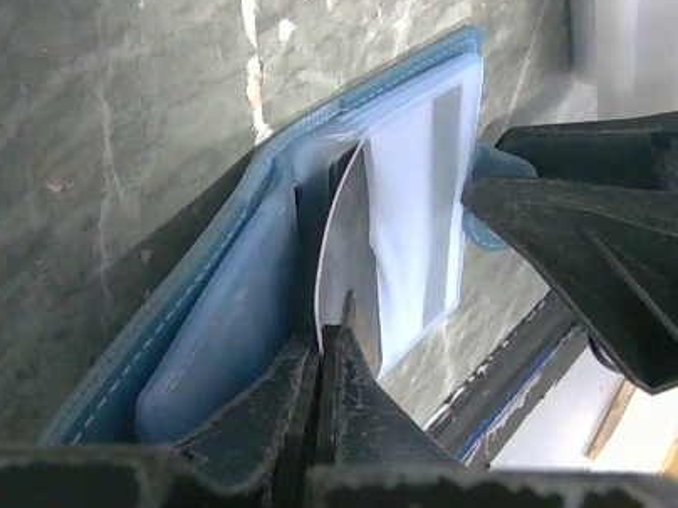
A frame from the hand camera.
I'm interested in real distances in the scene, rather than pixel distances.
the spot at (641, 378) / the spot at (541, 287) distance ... 6.4 inches
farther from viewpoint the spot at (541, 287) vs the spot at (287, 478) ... The spot at (541, 287)
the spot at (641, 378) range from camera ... 7.4 inches
